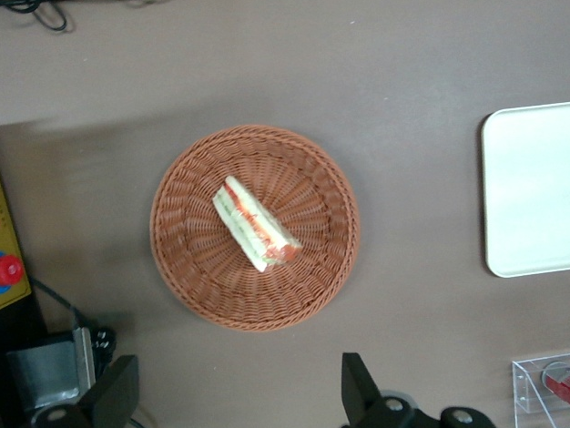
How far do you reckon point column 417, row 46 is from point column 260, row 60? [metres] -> Approx. 0.235 metres
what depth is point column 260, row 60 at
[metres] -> Approx. 0.520 metres
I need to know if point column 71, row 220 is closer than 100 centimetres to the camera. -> Yes
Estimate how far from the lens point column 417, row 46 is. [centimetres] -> Approx. 52.4 centimetres
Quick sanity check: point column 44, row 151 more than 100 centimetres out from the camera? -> No
